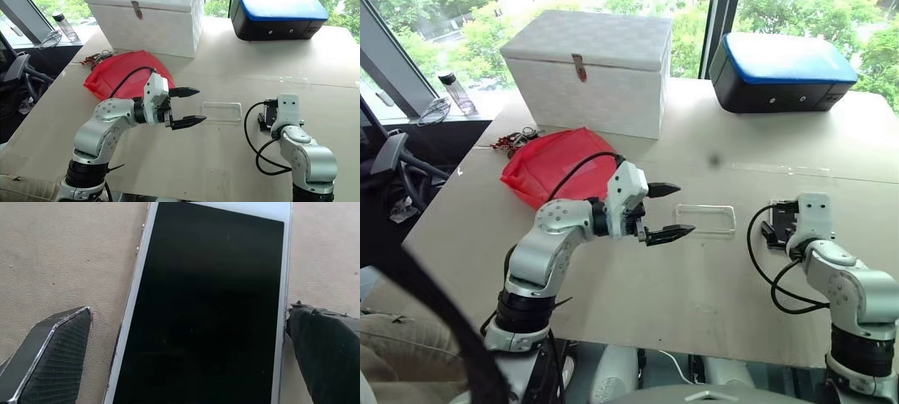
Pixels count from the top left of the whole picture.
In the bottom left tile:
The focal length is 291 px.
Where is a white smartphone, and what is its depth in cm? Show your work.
Location: (206, 323)
Endpoints: (123, 317), (282, 329)
Size in the image = sqrt((282 - 123)^2 + (329 - 317)^2) = 159 px
True size: about 5.7 cm
Depth = focal length * true size / size in the image = 291 * 5.7 / 159 = 10.4 cm
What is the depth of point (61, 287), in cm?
10.8
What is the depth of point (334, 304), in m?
0.11
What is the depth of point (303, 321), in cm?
8.8
